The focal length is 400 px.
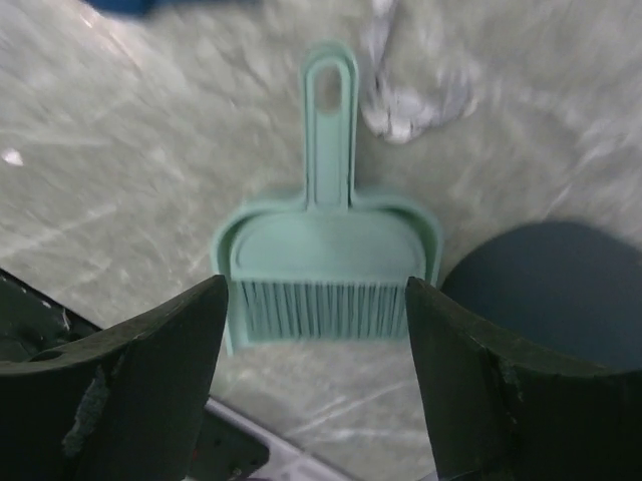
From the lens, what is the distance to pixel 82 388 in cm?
6.6

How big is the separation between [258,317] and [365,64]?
0.176 metres

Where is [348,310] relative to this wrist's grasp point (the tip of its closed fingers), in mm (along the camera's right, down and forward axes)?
(19, 32, 128)

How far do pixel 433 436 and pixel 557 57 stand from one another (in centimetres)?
21.6

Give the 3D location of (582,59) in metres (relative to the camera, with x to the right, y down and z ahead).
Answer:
(0.144, -0.102, 0.222)

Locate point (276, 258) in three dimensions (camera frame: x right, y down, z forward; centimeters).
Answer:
(-3.4, 1.3, 25.7)

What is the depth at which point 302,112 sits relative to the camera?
223mm

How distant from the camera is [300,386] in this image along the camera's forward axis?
1.041 ft

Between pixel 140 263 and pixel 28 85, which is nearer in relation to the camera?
pixel 28 85

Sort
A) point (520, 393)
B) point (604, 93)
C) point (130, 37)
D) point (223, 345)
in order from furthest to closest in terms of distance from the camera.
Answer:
point (223, 345) → point (604, 93) → point (130, 37) → point (520, 393)

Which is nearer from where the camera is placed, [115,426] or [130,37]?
[115,426]

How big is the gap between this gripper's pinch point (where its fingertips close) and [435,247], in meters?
0.111

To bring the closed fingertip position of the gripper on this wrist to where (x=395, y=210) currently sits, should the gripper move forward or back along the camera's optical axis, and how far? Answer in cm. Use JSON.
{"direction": "forward", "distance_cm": 7.8}

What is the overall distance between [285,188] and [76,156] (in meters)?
0.120

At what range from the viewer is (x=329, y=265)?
25.7 cm

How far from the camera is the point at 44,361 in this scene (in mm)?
74

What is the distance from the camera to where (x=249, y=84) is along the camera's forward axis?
0.702 feet

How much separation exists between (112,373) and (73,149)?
0.639 ft

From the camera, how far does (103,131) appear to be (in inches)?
8.61

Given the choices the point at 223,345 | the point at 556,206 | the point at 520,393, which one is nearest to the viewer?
the point at 520,393

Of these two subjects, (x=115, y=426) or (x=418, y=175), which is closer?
(x=115, y=426)

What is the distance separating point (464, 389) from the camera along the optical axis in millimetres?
87

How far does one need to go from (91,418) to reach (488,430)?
72 millimetres

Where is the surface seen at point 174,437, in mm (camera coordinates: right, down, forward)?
(-41, 53, 104)

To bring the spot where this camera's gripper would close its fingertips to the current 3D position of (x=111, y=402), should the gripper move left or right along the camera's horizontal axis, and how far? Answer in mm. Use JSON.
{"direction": "left", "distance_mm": 36}

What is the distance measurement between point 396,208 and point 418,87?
6.9cm

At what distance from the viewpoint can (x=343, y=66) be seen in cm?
17.5
